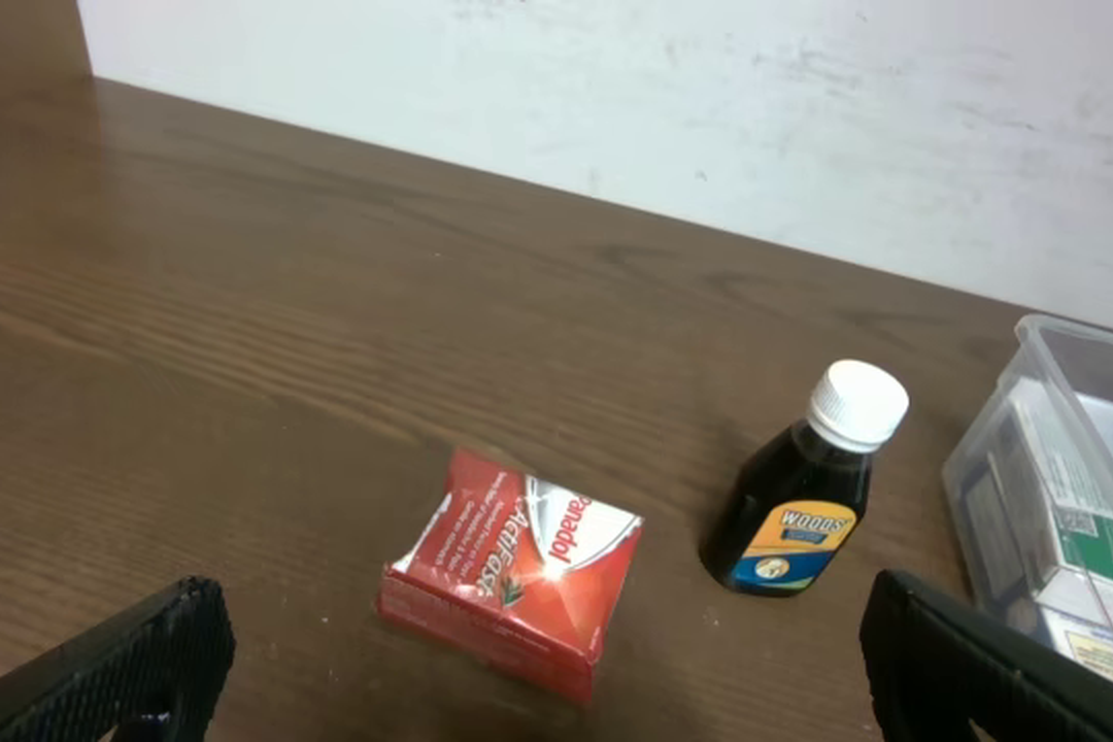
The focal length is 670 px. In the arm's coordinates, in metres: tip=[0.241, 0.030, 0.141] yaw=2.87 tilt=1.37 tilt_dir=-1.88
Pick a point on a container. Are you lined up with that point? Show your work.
Container: at (1064, 473)
Going straight down, the gripper lands: below the picture
Error right in the picture ~ 0.264 m
Error up in the picture ~ 0.156 m
Picture right, in the arm's axes = (cos(yaw), sin(yaw)) = (cos(2.87), sin(2.87)) = (-0.963, 0.268)
Picture up, in the arm's axes = (-sin(yaw), cos(yaw)) = (-0.268, -0.963)
Move = error right * picture right + error up * picture up = 0.264 * (-0.963, 0.268) + 0.156 * (-0.268, -0.963) = (-0.296, -0.079) m
Goal = tip + move = (0.241, 0.030) + (-0.296, -0.079) = (-0.055, -0.049) m
Distance to move = sqrt((-0.296)**2 + (-0.079)**2) = 0.306 m
Lined up (within 0.02 m)? 0.306 >= 0.02, so no
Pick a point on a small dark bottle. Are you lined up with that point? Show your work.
Small dark bottle: at (794, 514)
Going straight down, the gripper lands: below the picture
Error right in the picture ~ 0.125 m
Error up in the picture ~ 0.119 m
Picture right, in the arm's axes = (cos(yaw), sin(yaw)) = (cos(2.87), sin(2.87)) = (-0.963, 0.268)
Picture up, in the arm's axes = (-sin(yaw), cos(yaw)) = (-0.268, -0.963)
Move = error right * picture right + error up * picture up = 0.125 * (-0.963, 0.268) + 0.119 * (-0.268, -0.963) = (-0.152, -0.081) m
Goal = tip + move = (0.241, 0.030) + (-0.152, -0.081) = (0.089, -0.051) m
Distance to move = sqrt((-0.152)**2 + (-0.081)**2) = 0.172 m
Lined up (within 0.02 m)? 0.172 >= 0.02, so no
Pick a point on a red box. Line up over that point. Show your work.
Red box: at (506, 584)
Going straight down, the gripper lands: below the picture
Error right in the picture ~ 0.015 m
Error up in the picture ~ 0.090 m
Picture right, in the arm's axes = (cos(yaw), sin(yaw)) = (cos(2.87), sin(2.87)) = (-0.963, 0.268)
Picture up, in the arm's axes = (-sin(yaw), cos(yaw)) = (-0.268, -0.963)
Move = error right * picture right + error up * picture up = 0.015 * (-0.963, 0.268) + 0.090 * (-0.268, -0.963) = (-0.039, -0.083) m
Goal = tip + move = (0.241, 0.030) + (-0.039, -0.083) = (0.202, -0.053) m
Distance to move = sqrt((-0.039)**2 + (-0.083)**2) = 0.092 m
Lined up before moving (within 0.02 m)? 0.092 >= 0.02, so no
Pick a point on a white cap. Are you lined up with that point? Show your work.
White cap: at (858, 402)
Going straight down, the gripper lands: below the picture
Error right in the picture ~ 0.125 m
Error up in the picture ~ 0.124 m
Picture right, in the arm's axes = (cos(yaw), sin(yaw)) = (cos(2.87), sin(2.87)) = (-0.963, 0.268)
Picture up, in the arm's axes = (-sin(yaw), cos(yaw)) = (-0.268, -0.963)
Move = error right * picture right + error up * picture up = 0.125 * (-0.963, 0.268) + 0.124 * (-0.268, -0.963) = (-0.154, -0.086) m
Goal = tip + move = (0.241, 0.030) + (-0.154, -0.086) = (0.087, -0.056) m
Distance to move = sqrt((-0.154)**2 + (-0.086)**2) = 0.176 m
Lined up (within 0.02 m)? 0.176 >= 0.02, so no
